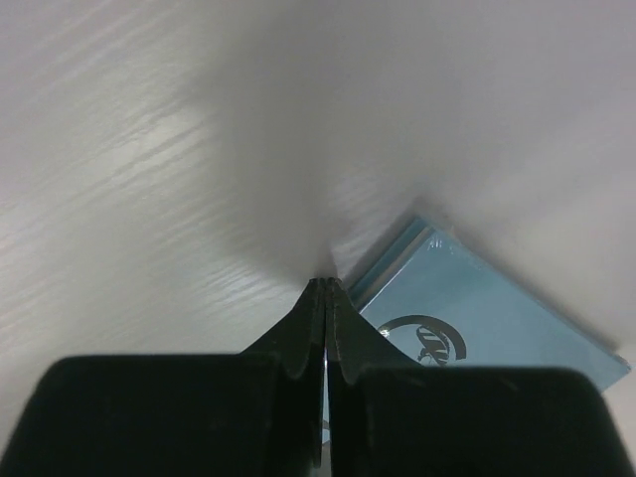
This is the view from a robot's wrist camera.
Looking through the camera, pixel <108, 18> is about 9.6 cm away.
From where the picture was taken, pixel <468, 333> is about 15.7 cm away.
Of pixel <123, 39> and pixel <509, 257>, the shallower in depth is pixel <123, 39>.
